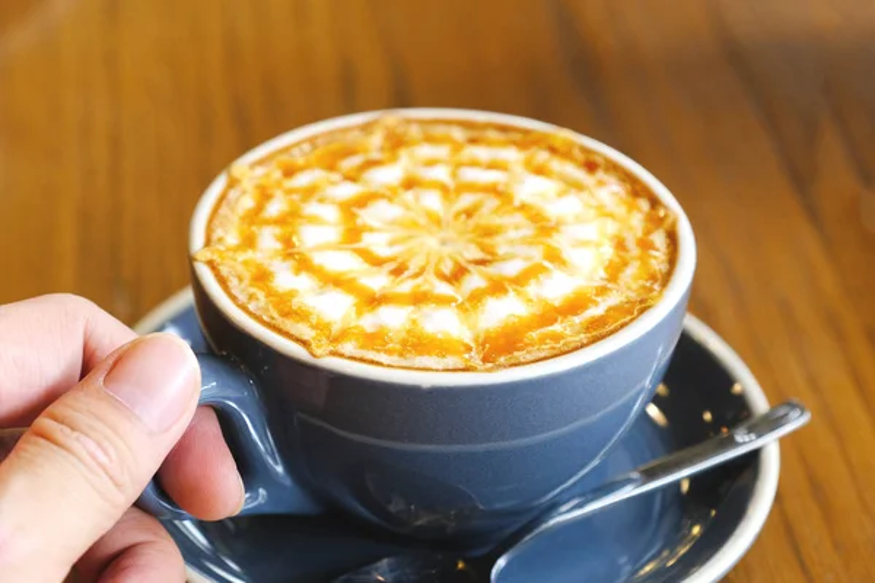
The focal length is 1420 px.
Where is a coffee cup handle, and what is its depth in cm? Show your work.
Location: (244, 446)
Endpoints: (216, 356), (258, 513)
Size in pixels = sqrt((258 - 216)^2 + (513 - 356)^2) = 163 px
Physical size: about 3.2 cm
Depth = focal length * physical size / size in pixels = 1420 * 3.2 / 163 = 27.9 cm
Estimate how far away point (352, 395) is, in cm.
25.8
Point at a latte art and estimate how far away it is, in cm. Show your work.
Location: (441, 245)
Endpoints: (209, 241), (673, 249)
Size in pixels = sqrt((673 - 209)^2 + (249 - 241)^2) = 464 px
Physical size: about 9.5 cm
Depth = focal length * physical size / size in pixels = 1420 * 9.5 / 464 = 29.1 cm
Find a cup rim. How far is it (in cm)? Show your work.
Location: (442, 375)
Endpoints: (188, 248), (691, 274)
Size in pixels = sqrt((691 - 188)^2 + (274 - 248)^2) = 504 px
Physical size: about 9.5 cm
Depth = focal length * physical size / size in pixels = 1420 * 9.5 / 504 = 26.8 cm
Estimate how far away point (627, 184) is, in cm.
31.1
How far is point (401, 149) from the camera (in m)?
0.324
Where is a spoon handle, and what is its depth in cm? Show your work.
Location: (680, 465)
Endpoints: (516, 541), (805, 410)
Size in pixels = sqrt((805 - 516)^2 + (541 - 410)^2) = 317 px
Physical size: about 6.4 cm
Depth = focal length * physical size / size in pixels = 1420 * 6.4 / 317 = 28.7 cm
